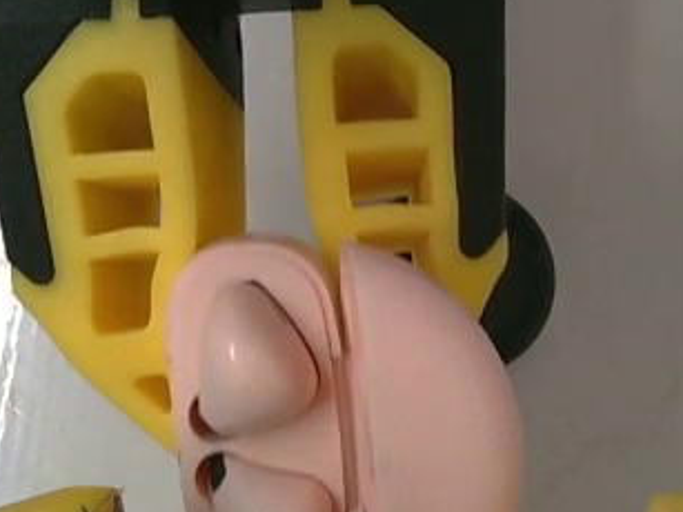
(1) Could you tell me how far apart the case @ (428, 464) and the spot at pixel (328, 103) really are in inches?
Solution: 2.0
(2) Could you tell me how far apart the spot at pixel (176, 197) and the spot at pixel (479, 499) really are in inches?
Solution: 2.2
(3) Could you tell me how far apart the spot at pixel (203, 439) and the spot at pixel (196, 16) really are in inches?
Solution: 2.3
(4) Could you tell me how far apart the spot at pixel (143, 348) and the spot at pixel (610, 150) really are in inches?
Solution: 6.4
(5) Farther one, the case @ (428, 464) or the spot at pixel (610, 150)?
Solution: spot at pixel (610, 150)
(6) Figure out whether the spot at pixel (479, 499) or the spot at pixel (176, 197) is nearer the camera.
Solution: spot at pixel (479, 499)
